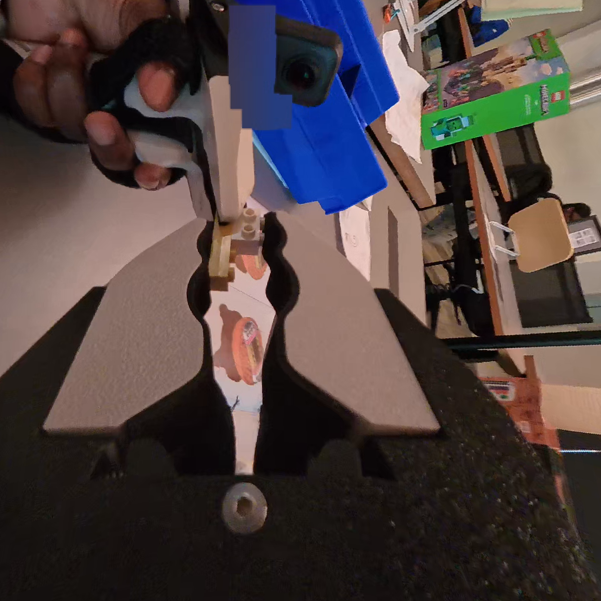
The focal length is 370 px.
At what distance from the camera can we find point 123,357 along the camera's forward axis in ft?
0.238

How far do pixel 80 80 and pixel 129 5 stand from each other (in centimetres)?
4.0

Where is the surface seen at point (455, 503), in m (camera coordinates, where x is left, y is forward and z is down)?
(-0.021, 0.062, 0.028)

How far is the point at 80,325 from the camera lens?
77mm

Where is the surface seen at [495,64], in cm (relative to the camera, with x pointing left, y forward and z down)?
(-41.0, 80.7, -51.6)

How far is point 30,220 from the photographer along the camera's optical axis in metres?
0.182

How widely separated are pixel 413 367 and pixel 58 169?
0.729 ft

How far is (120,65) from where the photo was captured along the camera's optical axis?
0.130 meters

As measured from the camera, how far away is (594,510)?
40.3cm

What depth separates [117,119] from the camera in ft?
0.466

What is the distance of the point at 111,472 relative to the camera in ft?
0.206

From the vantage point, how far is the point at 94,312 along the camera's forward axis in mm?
81

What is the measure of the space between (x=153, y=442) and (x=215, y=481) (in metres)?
0.013

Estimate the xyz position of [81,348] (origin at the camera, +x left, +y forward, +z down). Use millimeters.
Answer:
(45, 73, 10)

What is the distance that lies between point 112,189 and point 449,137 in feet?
2.698

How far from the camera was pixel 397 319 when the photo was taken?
0.090 meters
